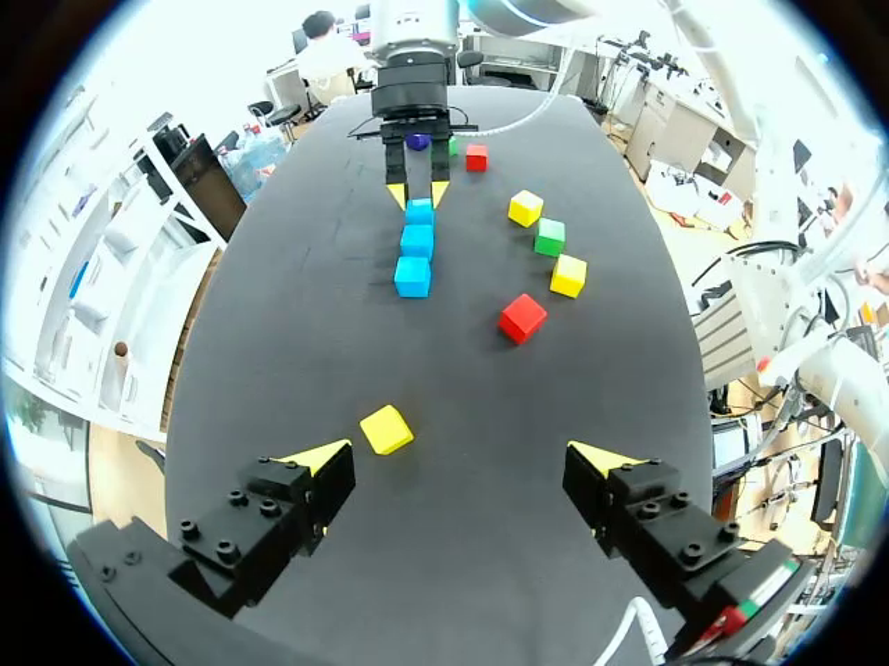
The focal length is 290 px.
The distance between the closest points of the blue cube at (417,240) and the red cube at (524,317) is 101 millimetres.
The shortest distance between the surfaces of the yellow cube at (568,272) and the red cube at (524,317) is 39 millimetres.
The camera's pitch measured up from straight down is 24 degrees.
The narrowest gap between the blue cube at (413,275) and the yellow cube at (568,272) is 123 millimetres.
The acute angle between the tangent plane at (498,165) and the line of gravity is 90 degrees.
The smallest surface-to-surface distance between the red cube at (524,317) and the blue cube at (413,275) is 75 millimetres.
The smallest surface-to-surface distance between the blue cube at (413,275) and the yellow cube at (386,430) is 116 millimetres.
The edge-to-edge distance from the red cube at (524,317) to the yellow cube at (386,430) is 122 millimetres.
